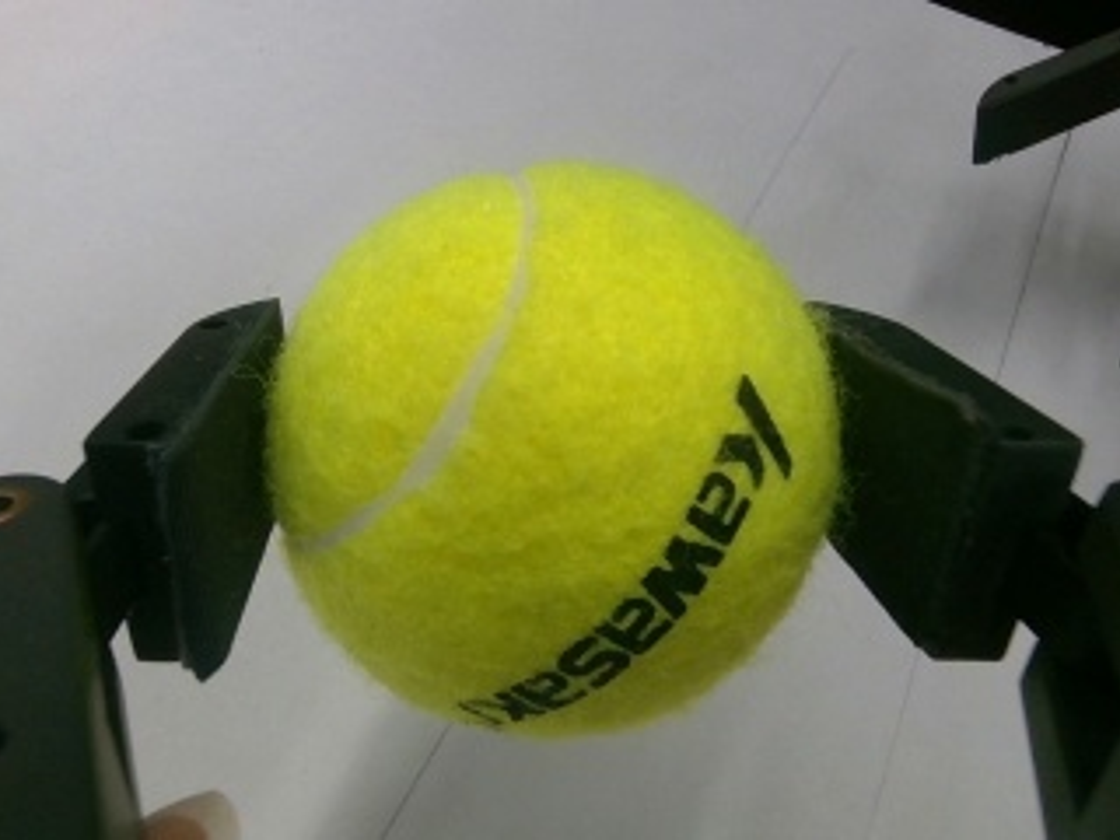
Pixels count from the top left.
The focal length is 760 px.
4 cm of clearance, enough for the tennis ball? Answer yes or no. No
